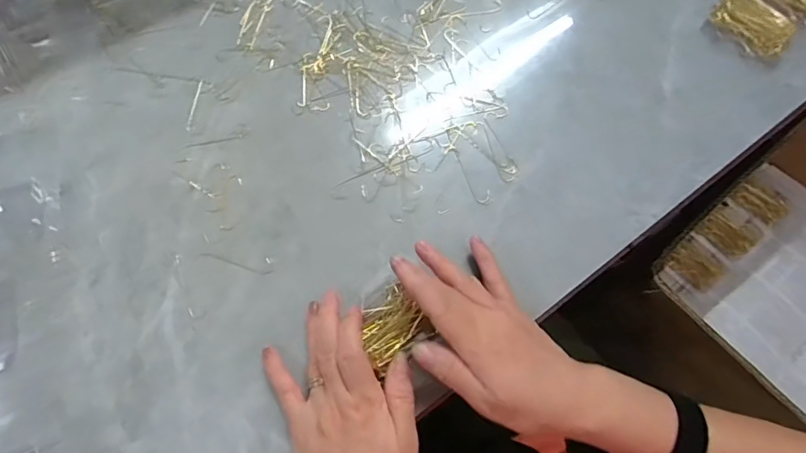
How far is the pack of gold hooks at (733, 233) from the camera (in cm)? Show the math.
Endpoints: (708, 214), (751, 249)
True size ≈ 7.4 cm
Apparent size = √((751 - 708)² + (249 - 214)²) = 55 px
Focal length ≈ 500 px
Distance = focal length × true size / apparent size = 500 × 7.4 / 55 = 67.3 cm
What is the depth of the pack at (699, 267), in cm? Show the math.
Endpoints: (674, 248), (718, 281)
True size ≈ 7.1 cm
Apparent size = √((718 - 674)² + (281 - 248)²) = 55 px
Distance = focal length × true size / apparent size = 500 × 7.1 / 55 = 64.5 cm
